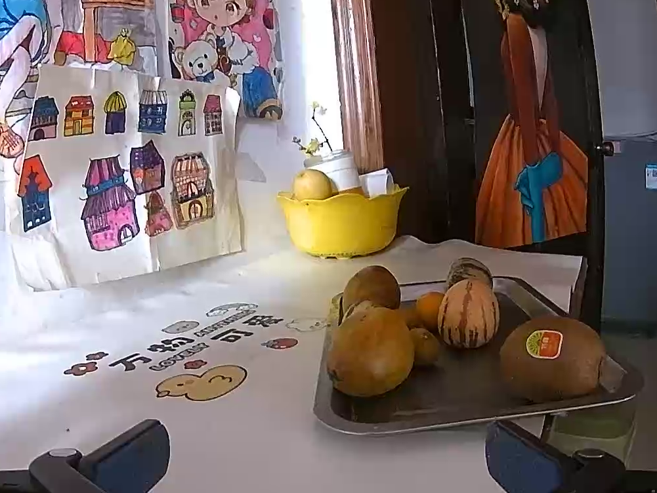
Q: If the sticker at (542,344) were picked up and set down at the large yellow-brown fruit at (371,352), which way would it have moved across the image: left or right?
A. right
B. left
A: B
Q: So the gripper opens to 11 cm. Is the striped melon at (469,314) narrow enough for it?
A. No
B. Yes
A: B
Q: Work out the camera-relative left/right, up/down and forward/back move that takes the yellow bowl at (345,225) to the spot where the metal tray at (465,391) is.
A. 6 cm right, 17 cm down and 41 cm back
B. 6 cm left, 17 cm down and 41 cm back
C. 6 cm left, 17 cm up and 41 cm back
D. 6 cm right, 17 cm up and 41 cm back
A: A
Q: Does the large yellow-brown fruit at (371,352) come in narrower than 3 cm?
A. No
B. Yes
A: A
